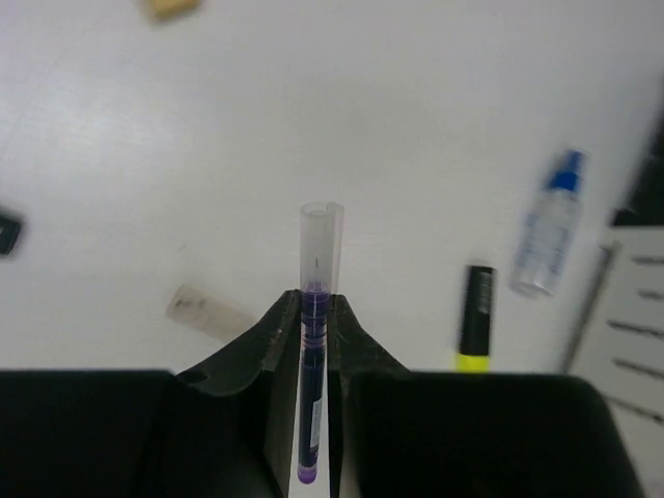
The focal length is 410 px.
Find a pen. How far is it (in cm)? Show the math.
Pixel: (475, 327)
Endpoints: (463, 318), (490, 320)
Apparent span = √((490 − 463)² + (320 − 318)²) = 27 px
Real span ≈ 2.2 cm
Distance = focal length × real span / apparent span = 410 × 2.2 / 27 = 33.4 cm
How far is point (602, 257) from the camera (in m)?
0.39
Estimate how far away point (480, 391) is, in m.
0.03
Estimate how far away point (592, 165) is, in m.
0.38
